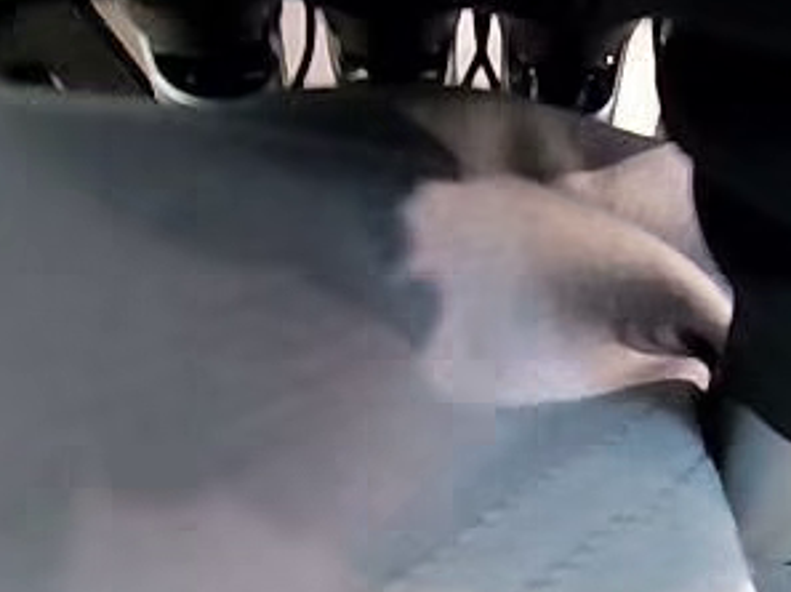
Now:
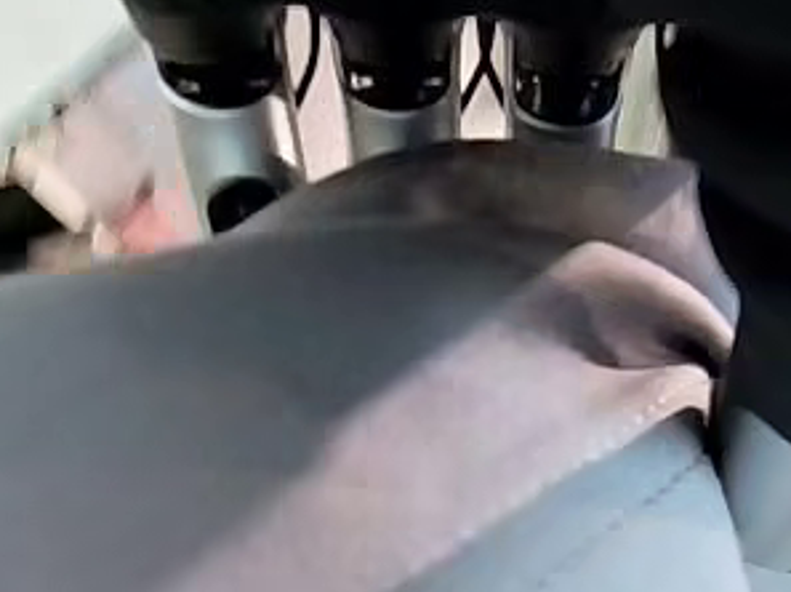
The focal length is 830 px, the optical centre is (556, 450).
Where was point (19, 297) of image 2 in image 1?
moved
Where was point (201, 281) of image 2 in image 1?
moved
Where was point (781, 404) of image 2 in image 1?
on the gripper
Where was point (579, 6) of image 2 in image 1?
on the gripper
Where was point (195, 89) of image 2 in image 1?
on the gripper
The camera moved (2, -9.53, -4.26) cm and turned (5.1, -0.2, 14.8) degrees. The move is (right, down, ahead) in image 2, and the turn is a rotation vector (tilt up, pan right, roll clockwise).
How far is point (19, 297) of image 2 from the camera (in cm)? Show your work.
In image 1: it moved, so can't triangulate
Estimated depth ≈ 9.5 cm
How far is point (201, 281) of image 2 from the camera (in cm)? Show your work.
In image 1: it moved, so can't triangulate
Estimated depth ≈ 9.7 cm
